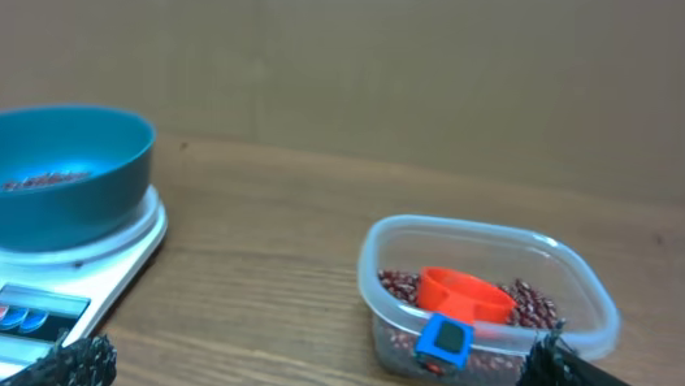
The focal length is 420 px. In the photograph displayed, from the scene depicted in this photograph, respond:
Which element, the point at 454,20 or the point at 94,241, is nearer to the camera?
the point at 94,241

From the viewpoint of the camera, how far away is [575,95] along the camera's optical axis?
545mm

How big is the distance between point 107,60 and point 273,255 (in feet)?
1.39

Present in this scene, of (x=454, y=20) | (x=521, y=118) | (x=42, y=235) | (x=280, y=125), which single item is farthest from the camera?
(x=280, y=125)

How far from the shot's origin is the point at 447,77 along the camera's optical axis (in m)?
0.55

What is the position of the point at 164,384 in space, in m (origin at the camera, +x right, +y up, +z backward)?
(-0.115, -0.123, -0.261)

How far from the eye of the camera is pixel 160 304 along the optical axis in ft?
1.05

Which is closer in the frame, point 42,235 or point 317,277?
point 42,235

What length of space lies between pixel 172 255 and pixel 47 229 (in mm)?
112

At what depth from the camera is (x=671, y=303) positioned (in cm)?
39.6

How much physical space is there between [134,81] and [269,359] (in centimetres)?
49.2

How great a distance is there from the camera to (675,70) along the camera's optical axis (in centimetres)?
52.1

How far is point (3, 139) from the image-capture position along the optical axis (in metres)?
0.36

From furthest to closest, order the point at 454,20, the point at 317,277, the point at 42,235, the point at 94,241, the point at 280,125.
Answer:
the point at 280,125
the point at 454,20
the point at 317,277
the point at 94,241
the point at 42,235

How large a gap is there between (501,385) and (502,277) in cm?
9.7

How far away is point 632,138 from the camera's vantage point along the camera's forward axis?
1.840 ft

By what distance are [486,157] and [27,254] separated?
0.53m

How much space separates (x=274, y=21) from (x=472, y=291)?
0.42 m

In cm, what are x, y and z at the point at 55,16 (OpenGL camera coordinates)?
(-40.3, 24.8, -57.6)

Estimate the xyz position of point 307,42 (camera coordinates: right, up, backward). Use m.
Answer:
(-0.046, 0.196, -0.553)

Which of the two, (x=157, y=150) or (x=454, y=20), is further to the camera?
(x=157, y=150)

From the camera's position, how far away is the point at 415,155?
60.4 cm

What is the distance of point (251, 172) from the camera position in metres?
0.54
